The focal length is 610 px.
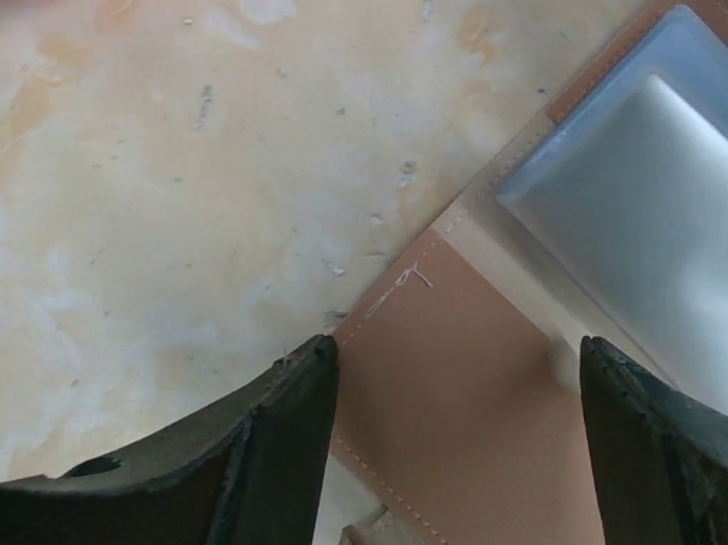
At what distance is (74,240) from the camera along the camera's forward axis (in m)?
0.160

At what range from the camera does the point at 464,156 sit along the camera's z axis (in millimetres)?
158

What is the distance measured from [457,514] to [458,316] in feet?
0.170

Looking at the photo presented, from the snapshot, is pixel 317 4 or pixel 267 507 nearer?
pixel 267 507

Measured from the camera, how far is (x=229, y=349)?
159 millimetres

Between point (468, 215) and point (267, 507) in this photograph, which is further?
point (468, 215)

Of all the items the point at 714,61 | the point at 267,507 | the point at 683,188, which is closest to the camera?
the point at 267,507

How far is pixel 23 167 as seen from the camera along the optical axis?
0.160 m

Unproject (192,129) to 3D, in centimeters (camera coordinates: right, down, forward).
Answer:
(-4.1, -3.6, 15.9)

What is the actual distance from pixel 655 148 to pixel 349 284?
3.15 inches

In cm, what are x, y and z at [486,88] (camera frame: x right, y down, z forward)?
(3.3, -4.9, 15.8)

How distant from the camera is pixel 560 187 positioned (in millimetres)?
139

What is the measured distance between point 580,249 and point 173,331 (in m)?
0.102

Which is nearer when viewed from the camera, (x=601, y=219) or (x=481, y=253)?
(x=601, y=219)

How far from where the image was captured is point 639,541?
9.5 cm

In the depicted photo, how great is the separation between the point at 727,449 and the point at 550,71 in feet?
0.372

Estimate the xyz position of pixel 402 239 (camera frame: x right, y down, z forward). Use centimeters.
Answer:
(1.0, -0.9, 15.8)

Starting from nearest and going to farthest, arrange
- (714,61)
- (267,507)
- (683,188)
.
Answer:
(267,507), (683,188), (714,61)

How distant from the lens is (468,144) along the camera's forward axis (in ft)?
0.517

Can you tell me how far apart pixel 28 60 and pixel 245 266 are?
0.233 feet

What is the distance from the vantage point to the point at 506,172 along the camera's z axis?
6.19 inches

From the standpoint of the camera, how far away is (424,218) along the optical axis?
15.8 cm

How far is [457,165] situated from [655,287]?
0.192 ft
